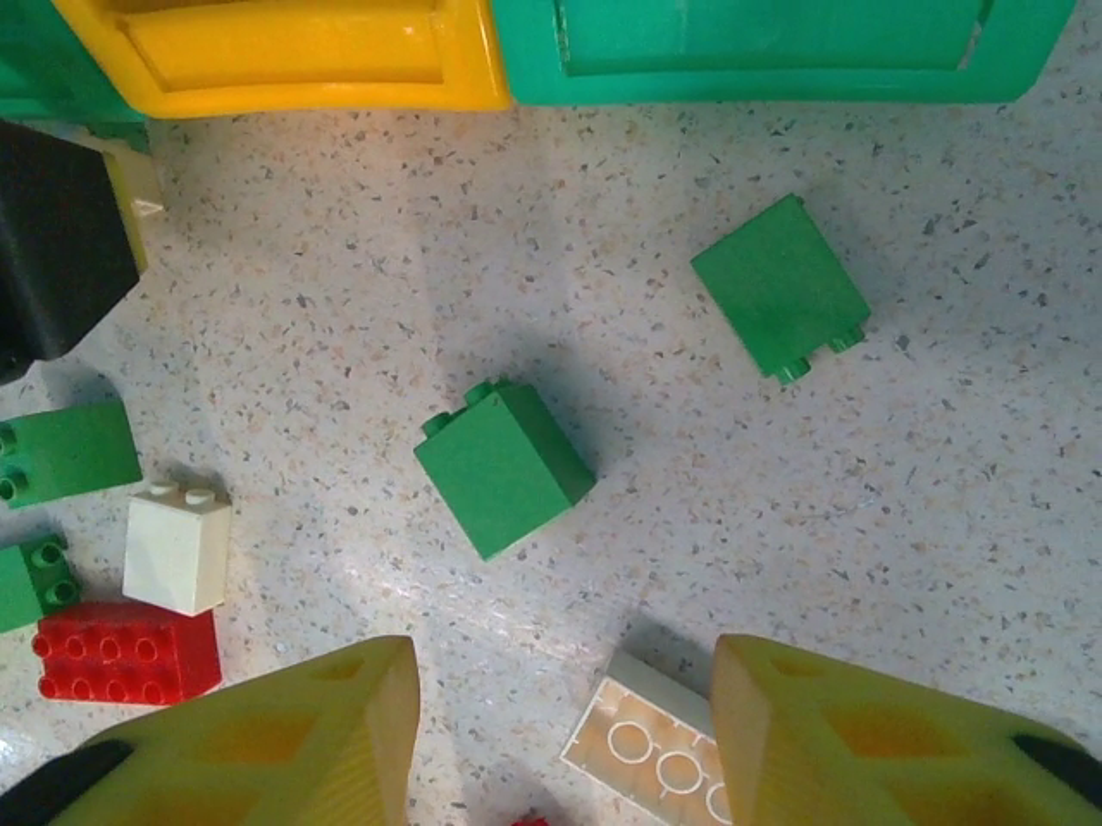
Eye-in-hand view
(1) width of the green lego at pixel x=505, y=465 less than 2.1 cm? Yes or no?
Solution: no
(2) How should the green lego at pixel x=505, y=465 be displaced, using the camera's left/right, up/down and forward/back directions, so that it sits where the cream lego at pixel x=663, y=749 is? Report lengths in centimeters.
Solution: 4.5 cm to the right, 8.3 cm down, 0.9 cm forward
